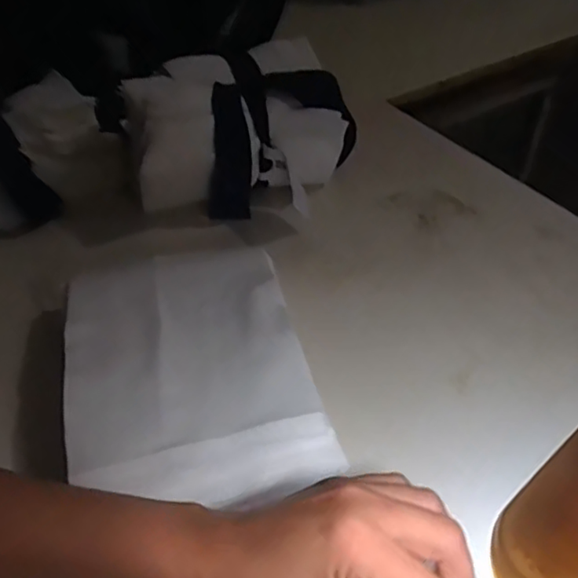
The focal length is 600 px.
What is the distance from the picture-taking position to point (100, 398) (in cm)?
37.1

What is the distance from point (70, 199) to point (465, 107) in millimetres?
673

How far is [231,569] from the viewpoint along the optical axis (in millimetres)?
263

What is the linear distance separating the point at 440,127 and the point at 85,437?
0.812 m

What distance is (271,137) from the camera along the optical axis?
555 millimetres

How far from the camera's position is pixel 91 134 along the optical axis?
0.593 meters

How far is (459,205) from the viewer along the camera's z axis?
1.951 feet

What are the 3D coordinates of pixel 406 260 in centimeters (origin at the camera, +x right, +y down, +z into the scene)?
(10.6, -2.6, 54.4)

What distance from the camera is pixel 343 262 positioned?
536mm

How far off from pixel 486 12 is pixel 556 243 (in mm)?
856

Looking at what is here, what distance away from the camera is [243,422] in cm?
35.8

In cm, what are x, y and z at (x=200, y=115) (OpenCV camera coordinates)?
(-7.7, -15.2, 52.5)

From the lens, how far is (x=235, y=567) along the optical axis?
263 millimetres

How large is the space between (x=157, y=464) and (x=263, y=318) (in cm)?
12.5

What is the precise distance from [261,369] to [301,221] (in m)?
0.223

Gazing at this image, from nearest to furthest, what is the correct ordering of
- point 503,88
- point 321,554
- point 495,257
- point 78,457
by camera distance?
point 321,554 < point 78,457 < point 495,257 < point 503,88

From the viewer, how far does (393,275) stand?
529 millimetres

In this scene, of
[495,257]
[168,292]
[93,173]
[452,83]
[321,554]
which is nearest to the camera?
[321,554]

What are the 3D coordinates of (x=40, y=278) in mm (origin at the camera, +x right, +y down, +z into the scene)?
(-206, -9, 497)

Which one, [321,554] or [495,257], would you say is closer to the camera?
[321,554]

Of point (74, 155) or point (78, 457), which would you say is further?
point (74, 155)

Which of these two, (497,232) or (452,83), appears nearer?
(497,232)

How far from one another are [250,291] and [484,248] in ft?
0.780
